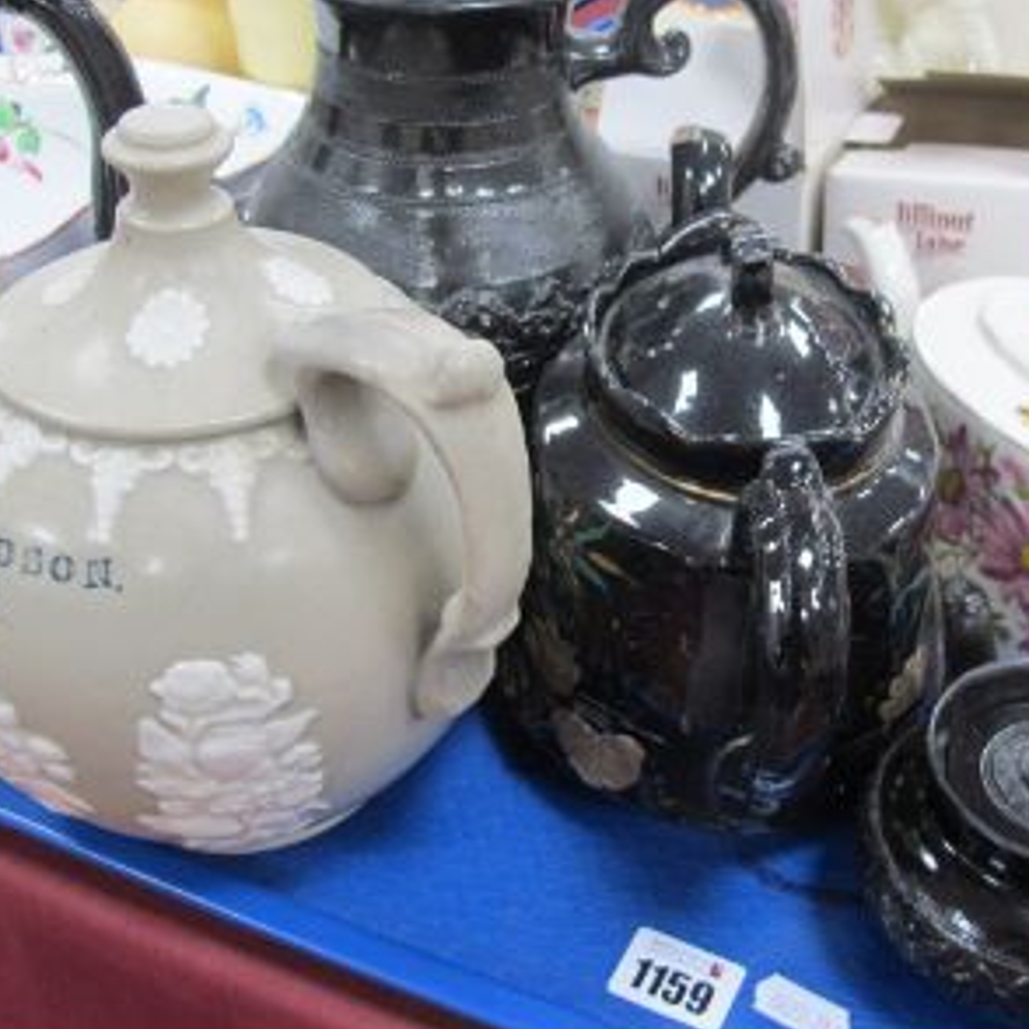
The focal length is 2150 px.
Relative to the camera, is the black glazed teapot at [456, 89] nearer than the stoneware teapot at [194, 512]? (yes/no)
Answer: No
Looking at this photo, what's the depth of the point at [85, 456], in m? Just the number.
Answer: 0.560
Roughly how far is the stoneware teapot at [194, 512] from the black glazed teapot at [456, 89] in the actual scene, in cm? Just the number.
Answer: 17.7
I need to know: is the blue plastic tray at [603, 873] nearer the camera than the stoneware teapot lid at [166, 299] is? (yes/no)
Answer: No
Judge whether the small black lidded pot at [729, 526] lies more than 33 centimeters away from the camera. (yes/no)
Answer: Yes
